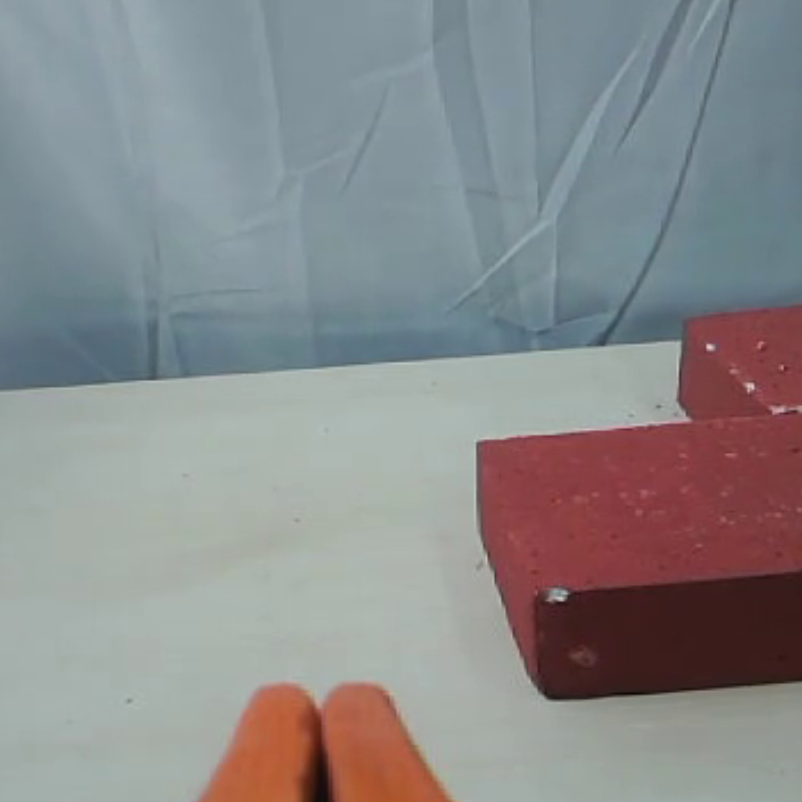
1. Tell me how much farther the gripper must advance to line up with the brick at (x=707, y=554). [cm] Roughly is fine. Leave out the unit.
27
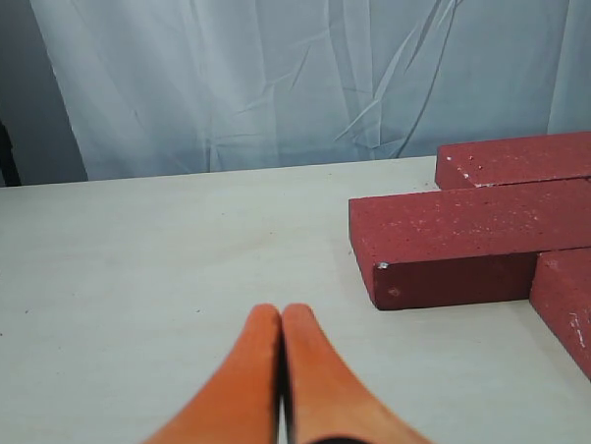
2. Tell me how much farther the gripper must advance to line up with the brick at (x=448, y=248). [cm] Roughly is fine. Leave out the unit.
27
